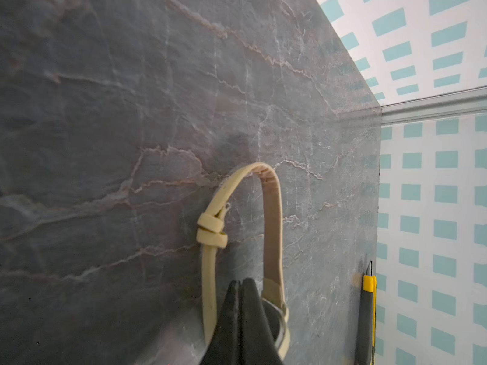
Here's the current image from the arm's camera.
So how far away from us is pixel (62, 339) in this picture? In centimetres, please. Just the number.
6.3
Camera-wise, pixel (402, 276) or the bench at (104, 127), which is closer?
bench at (104, 127)
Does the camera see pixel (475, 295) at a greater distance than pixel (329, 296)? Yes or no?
yes
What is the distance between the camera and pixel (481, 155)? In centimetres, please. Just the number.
35.6
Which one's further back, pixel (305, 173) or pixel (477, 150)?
pixel (477, 150)
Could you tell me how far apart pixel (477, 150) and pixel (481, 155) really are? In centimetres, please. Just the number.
1.0
